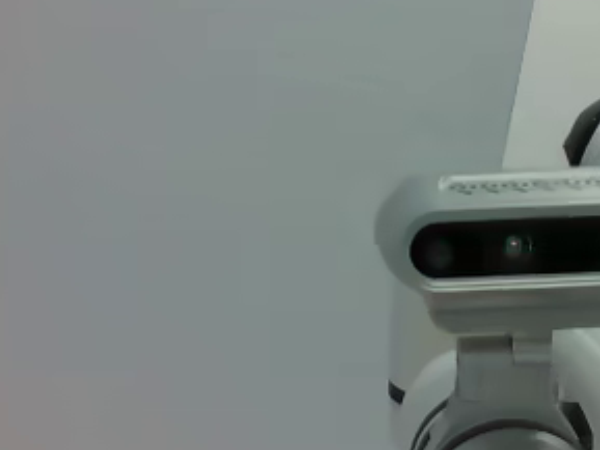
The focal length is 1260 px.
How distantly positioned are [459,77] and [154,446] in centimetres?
30.9

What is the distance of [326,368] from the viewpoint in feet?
2.670

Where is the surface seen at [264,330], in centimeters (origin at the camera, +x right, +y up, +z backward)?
(-2.3, -6.8, -81.9)

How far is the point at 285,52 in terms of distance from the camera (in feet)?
2.659

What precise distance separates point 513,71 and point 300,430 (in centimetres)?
26.8

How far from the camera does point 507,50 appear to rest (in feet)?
2.601

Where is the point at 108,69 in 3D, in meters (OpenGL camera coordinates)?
(-0.122, 0.100, -0.824)

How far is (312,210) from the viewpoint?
0.813 m

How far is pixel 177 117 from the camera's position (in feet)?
2.693

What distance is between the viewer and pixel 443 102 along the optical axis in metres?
0.800

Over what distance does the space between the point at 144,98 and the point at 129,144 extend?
0.102ft

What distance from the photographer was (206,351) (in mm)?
823

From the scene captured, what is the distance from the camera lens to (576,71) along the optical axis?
8.656ft

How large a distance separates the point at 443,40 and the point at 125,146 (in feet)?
0.706

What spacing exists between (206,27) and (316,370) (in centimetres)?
23.1

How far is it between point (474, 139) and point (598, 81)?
6.300ft

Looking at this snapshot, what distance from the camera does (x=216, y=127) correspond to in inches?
32.22

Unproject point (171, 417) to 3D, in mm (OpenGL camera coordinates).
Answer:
(-83, -125, -826)
